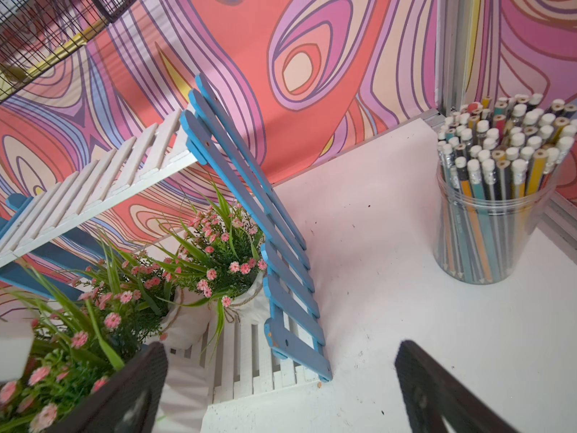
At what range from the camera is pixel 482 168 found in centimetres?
18.6

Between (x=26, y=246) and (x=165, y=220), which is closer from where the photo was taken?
(x=26, y=246)

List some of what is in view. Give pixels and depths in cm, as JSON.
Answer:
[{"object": "pencil cup", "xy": [493, 210], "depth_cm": 20.9}]

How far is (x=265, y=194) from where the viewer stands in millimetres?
307

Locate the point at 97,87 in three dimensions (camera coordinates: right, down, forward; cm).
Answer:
(-35.3, -22.2, 43.9)

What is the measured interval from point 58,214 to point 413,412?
32.1 centimetres

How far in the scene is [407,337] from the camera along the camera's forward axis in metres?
0.300

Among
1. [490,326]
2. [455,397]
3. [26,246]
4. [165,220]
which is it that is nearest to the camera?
[455,397]

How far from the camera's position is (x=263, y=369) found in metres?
0.333

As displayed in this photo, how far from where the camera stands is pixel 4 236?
0.889ft

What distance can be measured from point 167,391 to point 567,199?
54.7 centimetres

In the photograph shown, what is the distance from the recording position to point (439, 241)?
304mm

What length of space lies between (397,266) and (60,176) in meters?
0.727

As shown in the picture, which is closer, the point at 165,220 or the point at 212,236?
the point at 212,236

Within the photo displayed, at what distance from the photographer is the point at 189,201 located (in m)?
0.627

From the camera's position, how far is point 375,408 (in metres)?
0.274

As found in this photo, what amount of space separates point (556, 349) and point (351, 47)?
0.477m

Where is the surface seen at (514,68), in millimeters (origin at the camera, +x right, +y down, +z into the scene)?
(328, -201, 359)
